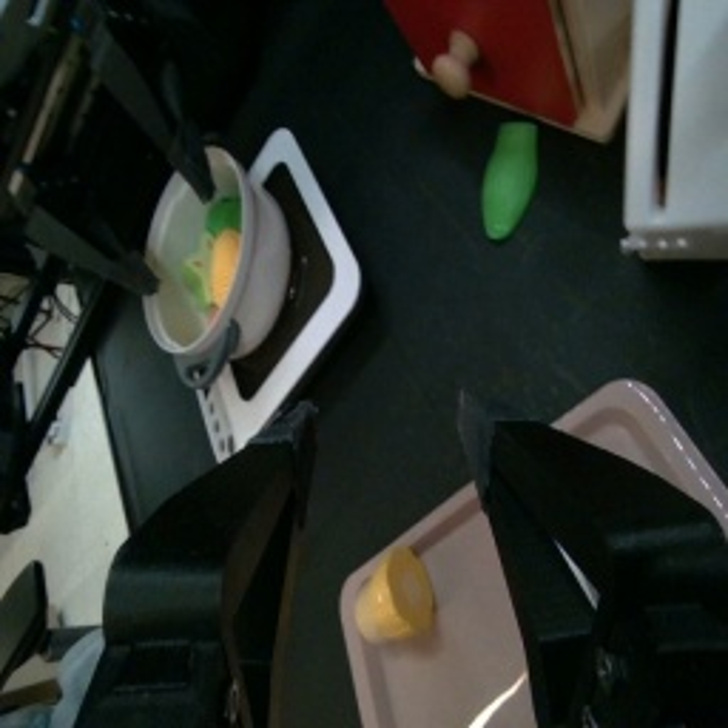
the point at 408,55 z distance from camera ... 34.7 cm.
